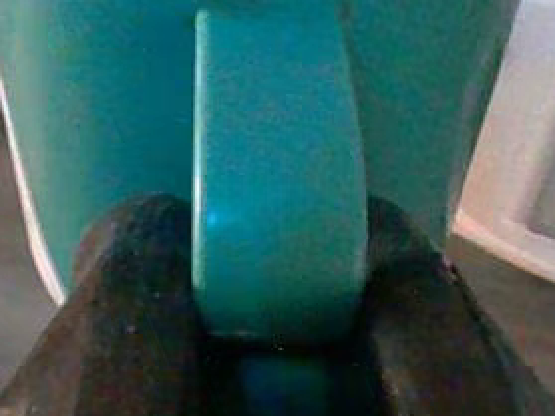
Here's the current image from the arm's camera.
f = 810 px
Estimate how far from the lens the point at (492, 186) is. 33.8 cm
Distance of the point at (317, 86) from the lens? 7.6 cm
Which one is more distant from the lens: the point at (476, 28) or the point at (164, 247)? the point at (476, 28)
